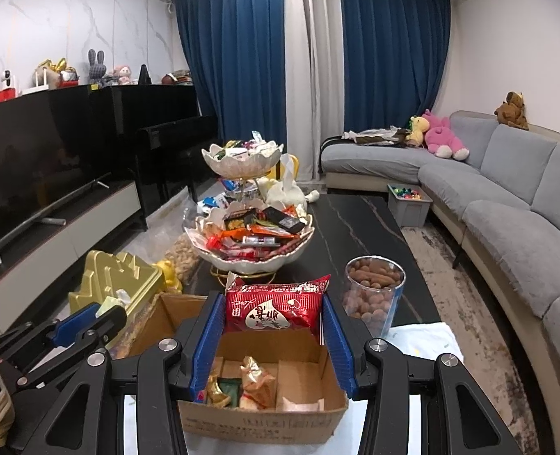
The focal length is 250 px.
What is the true 3D distance from the red snack bag at column 275, row 308 to the spot at column 419, row 149? Use meters. Just the number. 2.41
What is the true 3D distance from the spot at column 316, row 180 to the spot at column 301, row 88? Use meters. Just the number. 0.94
What is the true 3D distance from the spot at column 112, row 148 to the spot at column 151, row 105? Use meters. Just the number. 0.57
What is the true 3D distance from the spot at column 103, row 132 to the spot at column 449, row 275? Use meters. Just the number. 2.38
Estimate the distance from the camera to the red snack bag at column 275, row 308. Use meters. Just the number. 0.11
Guess how far the spot at column 112, row 148 is from the lens. Use meters. Just the number. 1.47
When you look at this photo, can you tell me which of the two, the spot at column 419, row 149 or the spot at column 103, row 132, is positioned farther away from the camera that took it? spot at column 419, row 149
